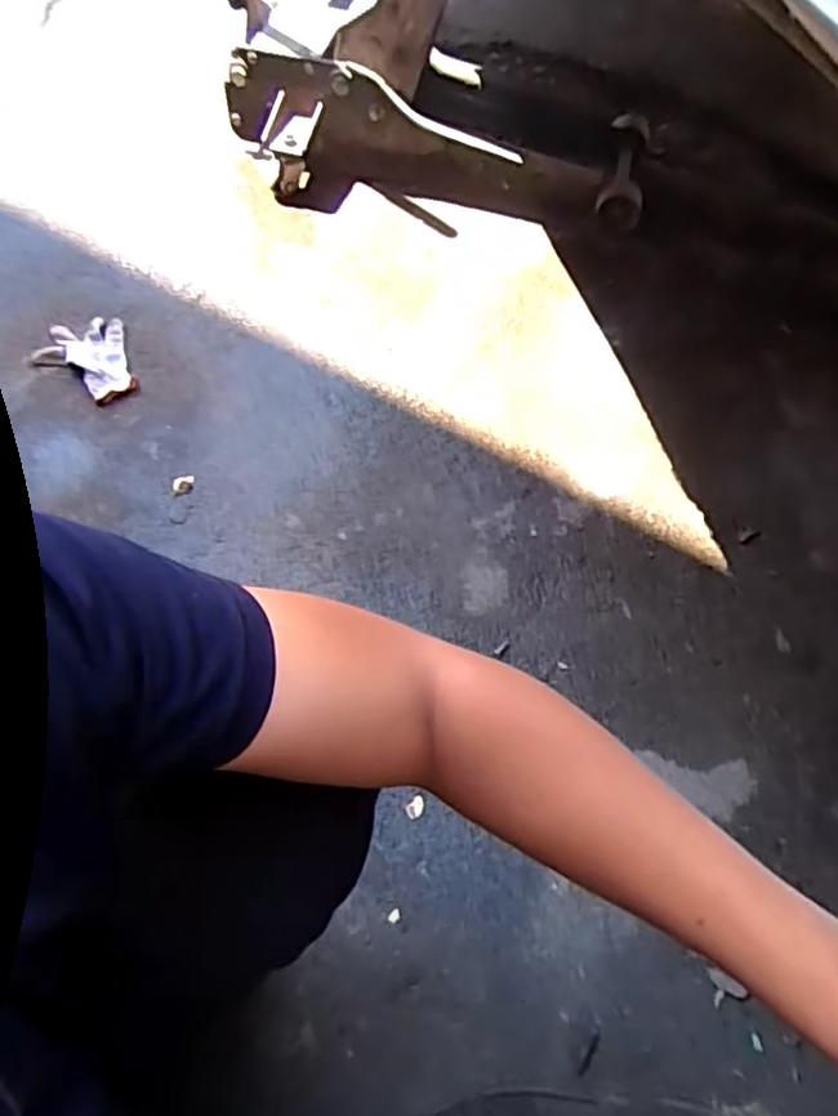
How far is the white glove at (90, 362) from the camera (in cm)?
109.8
